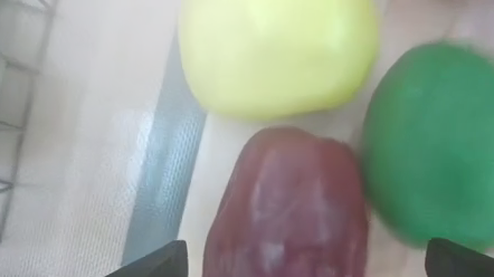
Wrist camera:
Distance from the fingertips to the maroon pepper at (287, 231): 0.02 m.
